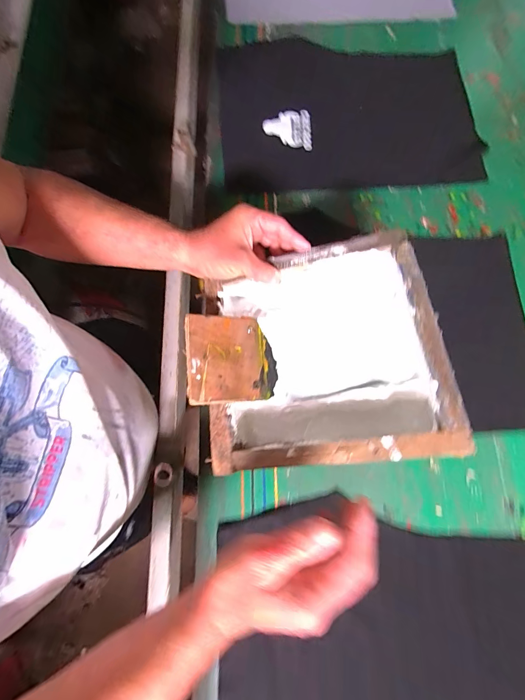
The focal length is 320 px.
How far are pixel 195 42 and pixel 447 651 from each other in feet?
3.527

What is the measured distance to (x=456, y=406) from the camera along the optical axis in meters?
0.304

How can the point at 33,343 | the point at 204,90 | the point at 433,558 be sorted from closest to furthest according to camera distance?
the point at 33,343 < the point at 433,558 < the point at 204,90

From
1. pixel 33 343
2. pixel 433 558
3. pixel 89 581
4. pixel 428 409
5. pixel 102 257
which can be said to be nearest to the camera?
pixel 33 343

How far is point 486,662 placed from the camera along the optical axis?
0.400 meters

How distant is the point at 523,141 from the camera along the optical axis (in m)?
0.546

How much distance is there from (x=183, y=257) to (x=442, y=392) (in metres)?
0.316

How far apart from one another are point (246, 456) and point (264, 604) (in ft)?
0.400

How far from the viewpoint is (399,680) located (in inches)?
15.75

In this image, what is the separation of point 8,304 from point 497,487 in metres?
0.610

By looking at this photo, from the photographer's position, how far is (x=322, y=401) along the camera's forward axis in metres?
0.379

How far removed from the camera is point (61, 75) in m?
1.258

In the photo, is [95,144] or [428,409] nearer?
[428,409]

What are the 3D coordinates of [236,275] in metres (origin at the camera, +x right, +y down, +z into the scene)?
(-0.032, -0.094, 0.379)

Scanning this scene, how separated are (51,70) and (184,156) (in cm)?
130.9

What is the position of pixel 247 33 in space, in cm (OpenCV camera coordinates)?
(-3.1, -64.9, 59.1)

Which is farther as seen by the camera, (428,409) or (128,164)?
(128,164)

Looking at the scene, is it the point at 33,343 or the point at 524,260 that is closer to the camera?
the point at 33,343

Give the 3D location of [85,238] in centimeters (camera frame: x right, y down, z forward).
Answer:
(-21.4, -13.9, 37.8)

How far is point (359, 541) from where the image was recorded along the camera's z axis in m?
0.285

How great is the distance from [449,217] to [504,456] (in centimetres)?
38.3

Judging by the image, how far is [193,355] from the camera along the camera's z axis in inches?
13.98

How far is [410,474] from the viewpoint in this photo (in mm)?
466
